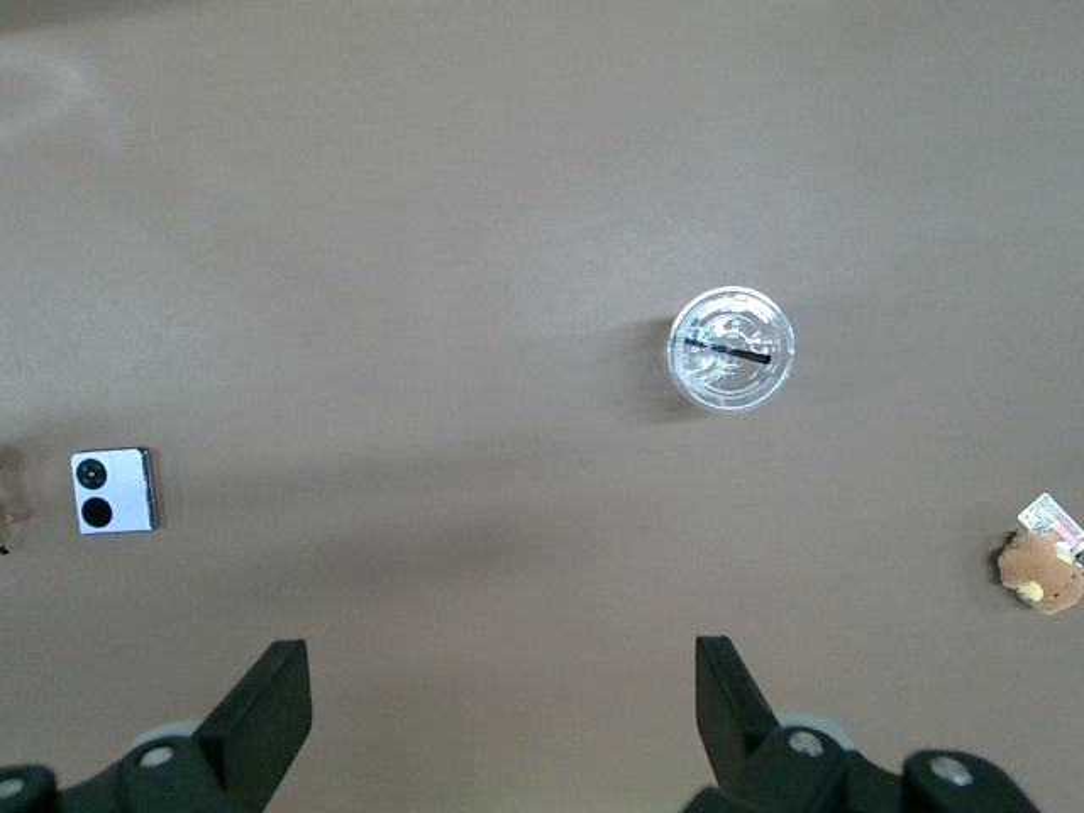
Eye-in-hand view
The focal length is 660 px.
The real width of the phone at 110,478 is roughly 8.2 centimetres.
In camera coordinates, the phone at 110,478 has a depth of 65.6 centimetres.
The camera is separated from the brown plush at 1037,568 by 62.7 centimetres.
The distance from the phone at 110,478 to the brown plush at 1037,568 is 91.9 centimetres.
